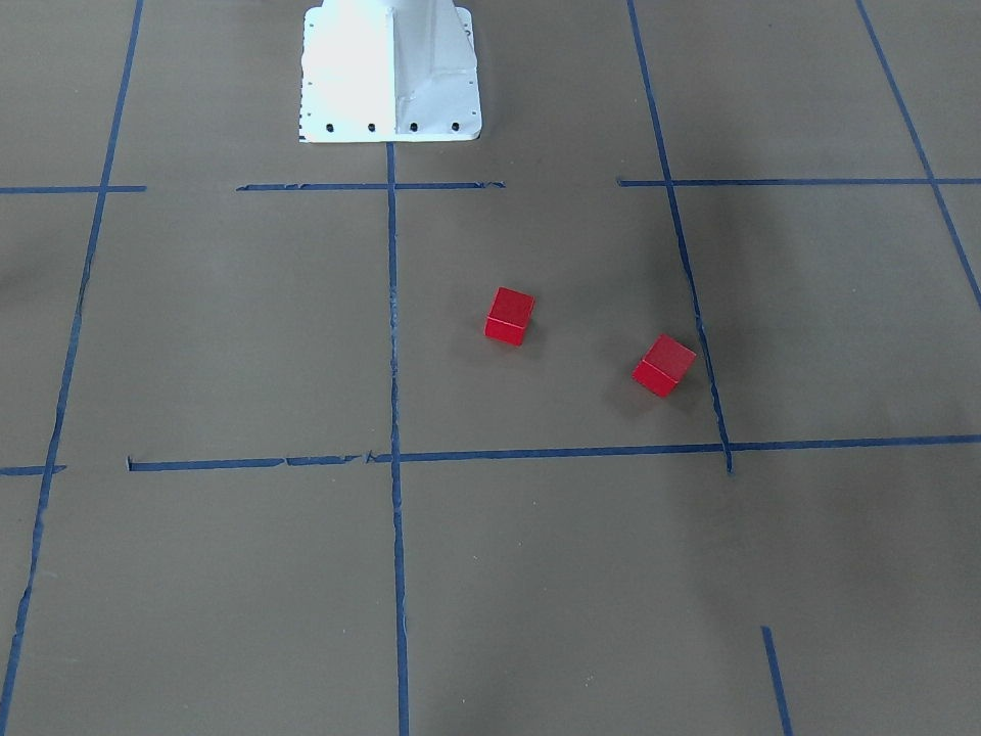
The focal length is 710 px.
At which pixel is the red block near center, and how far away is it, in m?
(509, 317), 0.862 m
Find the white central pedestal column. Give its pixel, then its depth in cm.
(372, 70), 100.2 cm
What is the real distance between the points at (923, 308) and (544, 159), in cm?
55.7
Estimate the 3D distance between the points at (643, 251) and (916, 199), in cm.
42.3
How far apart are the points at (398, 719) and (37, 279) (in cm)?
70.3
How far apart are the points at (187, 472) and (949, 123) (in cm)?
121.9
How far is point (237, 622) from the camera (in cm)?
75.4
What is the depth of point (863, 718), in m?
0.744
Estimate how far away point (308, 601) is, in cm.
76.8
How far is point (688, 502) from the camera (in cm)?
83.1
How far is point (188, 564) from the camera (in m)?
0.779
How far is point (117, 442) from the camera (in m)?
0.827
